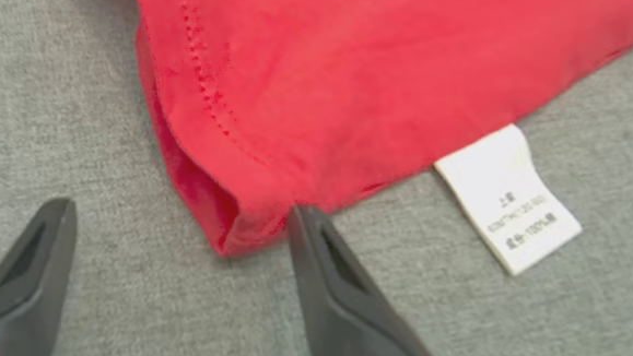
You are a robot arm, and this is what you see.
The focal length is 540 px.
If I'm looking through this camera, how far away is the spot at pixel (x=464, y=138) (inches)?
5.8 in.
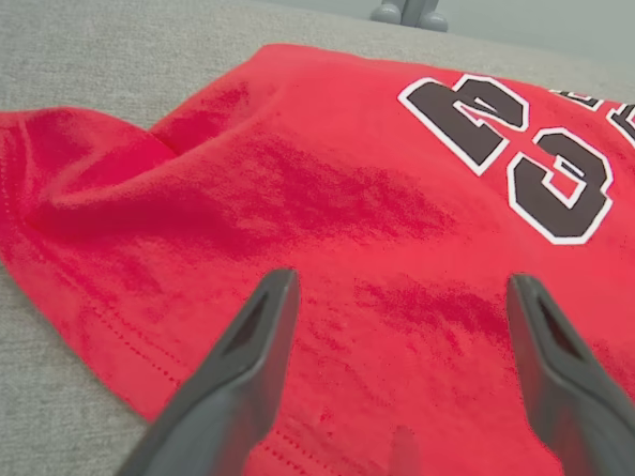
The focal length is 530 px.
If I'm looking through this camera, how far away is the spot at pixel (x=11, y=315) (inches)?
6.2 in.
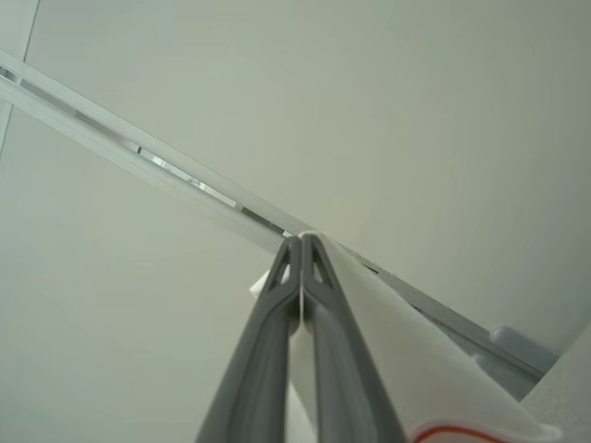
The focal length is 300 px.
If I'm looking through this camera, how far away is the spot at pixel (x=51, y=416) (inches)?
26.6 in.
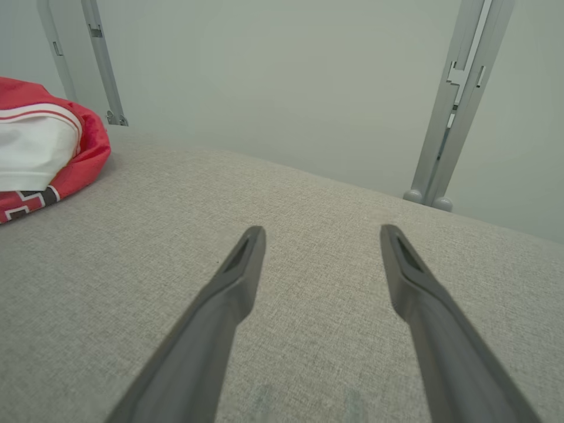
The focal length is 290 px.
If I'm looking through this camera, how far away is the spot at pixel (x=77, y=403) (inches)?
5.9 in.
